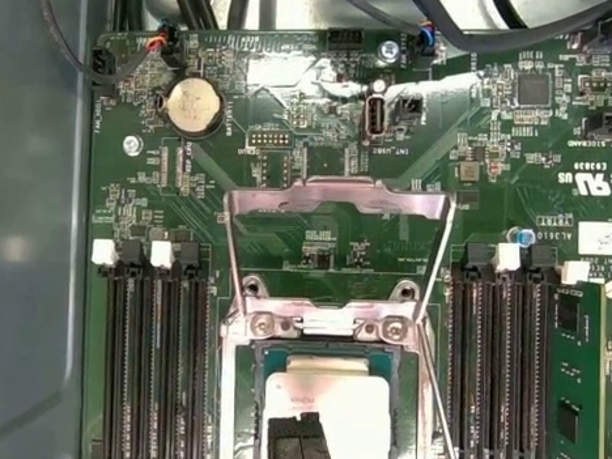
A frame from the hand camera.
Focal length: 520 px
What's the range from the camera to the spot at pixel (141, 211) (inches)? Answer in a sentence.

From where the picture was taken, the spot at pixel (141, 211) is about 7.5 in away.

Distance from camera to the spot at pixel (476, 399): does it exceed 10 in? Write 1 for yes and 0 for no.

0

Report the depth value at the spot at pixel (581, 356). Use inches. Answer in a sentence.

The spot at pixel (581, 356) lies at roughly 6.5 in from the camera.

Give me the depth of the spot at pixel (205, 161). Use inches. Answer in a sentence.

The spot at pixel (205, 161) is at a depth of 7.5 in.

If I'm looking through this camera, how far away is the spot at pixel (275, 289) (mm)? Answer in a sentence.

The spot at pixel (275, 289) sits 189 mm from the camera.

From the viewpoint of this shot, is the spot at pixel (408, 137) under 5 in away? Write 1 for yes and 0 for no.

0

